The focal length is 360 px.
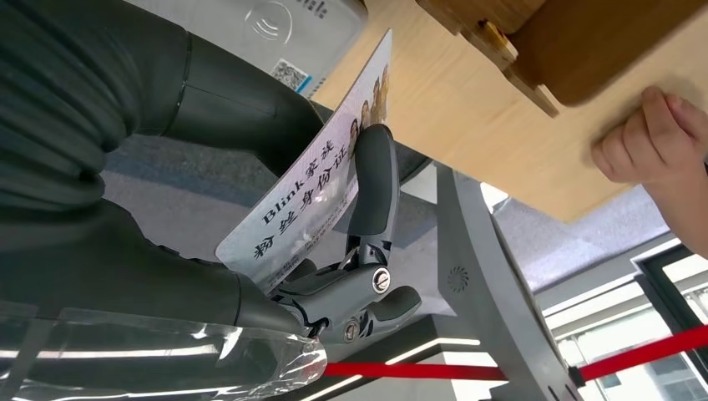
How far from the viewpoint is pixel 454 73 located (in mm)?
296

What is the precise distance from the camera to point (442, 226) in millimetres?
1408

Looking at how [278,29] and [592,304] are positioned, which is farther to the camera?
[592,304]

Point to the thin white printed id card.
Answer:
[311, 187]

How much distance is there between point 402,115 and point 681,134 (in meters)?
0.260

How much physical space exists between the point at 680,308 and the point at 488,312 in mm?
2590

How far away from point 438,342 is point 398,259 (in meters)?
1.238

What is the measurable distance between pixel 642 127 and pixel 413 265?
2069mm

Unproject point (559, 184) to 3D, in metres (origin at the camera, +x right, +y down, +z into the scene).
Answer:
(0.263, -0.027, 0.454)

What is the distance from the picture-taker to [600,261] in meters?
2.977

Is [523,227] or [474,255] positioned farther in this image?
[523,227]

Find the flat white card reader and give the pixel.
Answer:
[275,29]

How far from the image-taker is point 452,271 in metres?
1.314

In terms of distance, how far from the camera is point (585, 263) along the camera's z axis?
2967mm

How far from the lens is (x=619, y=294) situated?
307.2 cm

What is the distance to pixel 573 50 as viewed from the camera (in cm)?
15.9

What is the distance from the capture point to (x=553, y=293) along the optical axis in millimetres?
3272

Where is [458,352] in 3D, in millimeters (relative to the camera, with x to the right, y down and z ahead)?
(925, 1290, 3127)

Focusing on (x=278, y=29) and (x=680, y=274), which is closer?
(x=278, y=29)
